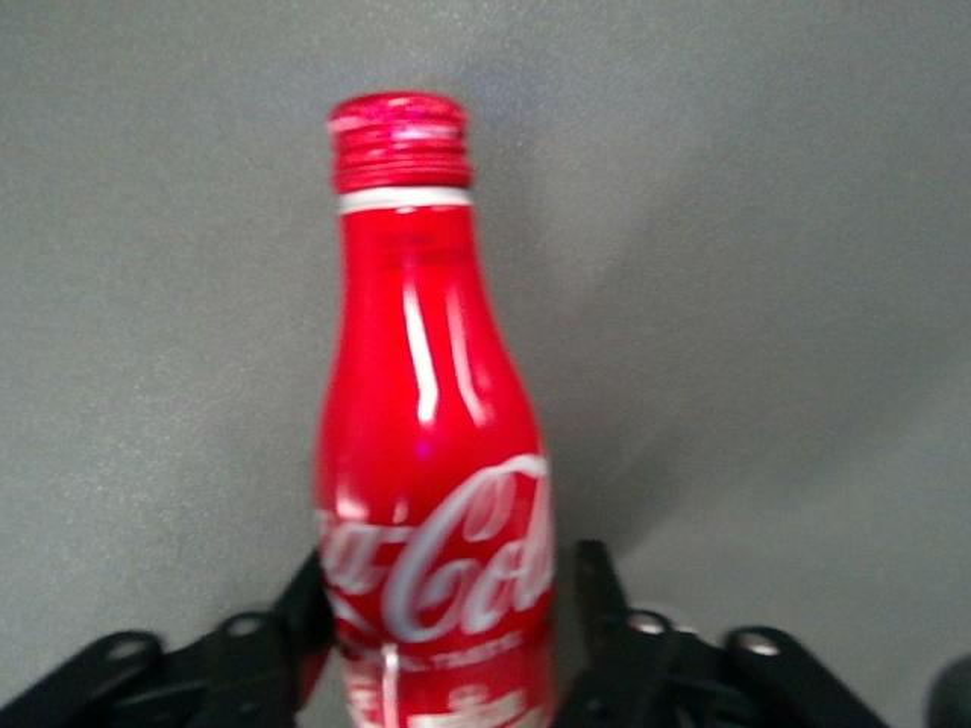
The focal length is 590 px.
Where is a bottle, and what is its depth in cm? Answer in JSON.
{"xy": [433, 457], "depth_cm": 10.4}
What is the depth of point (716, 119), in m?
0.151
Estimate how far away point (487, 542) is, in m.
0.108
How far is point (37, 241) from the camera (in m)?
0.142
